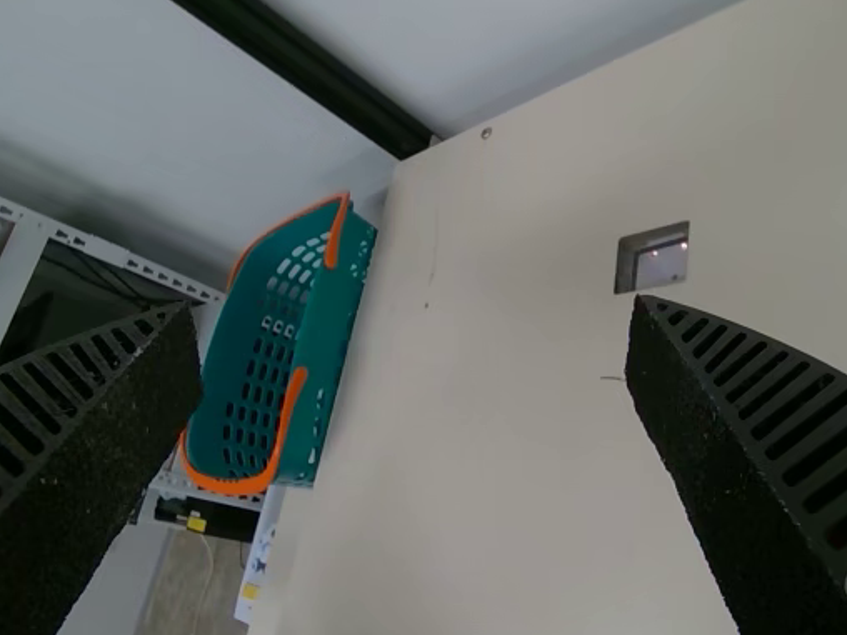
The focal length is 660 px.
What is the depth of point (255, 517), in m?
1.476
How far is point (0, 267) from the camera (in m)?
1.099
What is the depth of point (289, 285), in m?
0.993
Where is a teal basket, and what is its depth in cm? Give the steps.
Location: (255, 434)
Edges: (239, 495), (310, 209)
Size in the image = √((310 − 239)² + (495 − 209)²) = 295 px
True size ≈ 38.5 cm
Depth = focal length × true size ÷ size in the image = 660 × 38.5 ÷ 295 = 86.1 cm
